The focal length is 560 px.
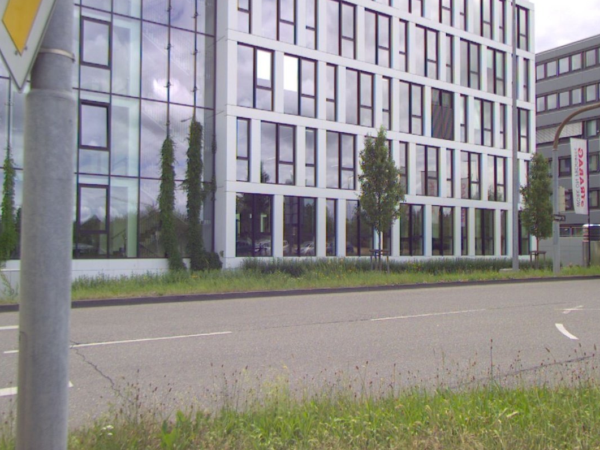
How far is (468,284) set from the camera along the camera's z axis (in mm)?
15295

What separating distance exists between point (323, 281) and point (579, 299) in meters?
5.86

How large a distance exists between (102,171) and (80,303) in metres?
15.0

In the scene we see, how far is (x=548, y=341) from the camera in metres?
7.87

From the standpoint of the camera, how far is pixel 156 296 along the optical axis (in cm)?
1119

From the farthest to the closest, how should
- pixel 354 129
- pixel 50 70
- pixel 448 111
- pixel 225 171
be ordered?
pixel 448 111, pixel 354 129, pixel 225 171, pixel 50 70

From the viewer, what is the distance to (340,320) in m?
9.31

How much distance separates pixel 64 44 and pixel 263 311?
27.8 ft

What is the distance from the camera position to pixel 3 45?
196 cm

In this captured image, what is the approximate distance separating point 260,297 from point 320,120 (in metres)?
19.2

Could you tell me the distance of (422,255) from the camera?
33781 mm

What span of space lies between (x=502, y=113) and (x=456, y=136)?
5.37 m

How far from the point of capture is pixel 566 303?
12056 mm

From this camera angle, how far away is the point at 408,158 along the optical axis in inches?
1312

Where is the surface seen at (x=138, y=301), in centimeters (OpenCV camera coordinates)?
(-317, 145, 1085)

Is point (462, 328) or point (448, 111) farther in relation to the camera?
point (448, 111)

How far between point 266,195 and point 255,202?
818 millimetres

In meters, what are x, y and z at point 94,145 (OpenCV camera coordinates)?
(-8.97, -3.37, 24.07)

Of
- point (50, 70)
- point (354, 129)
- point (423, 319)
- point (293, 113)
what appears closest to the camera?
point (50, 70)

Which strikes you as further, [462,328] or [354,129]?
[354,129]

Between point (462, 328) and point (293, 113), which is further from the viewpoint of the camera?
point (293, 113)

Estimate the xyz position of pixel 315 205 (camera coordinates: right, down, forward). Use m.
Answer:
(0.78, -0.99, 29.39)

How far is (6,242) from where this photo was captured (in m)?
21.7
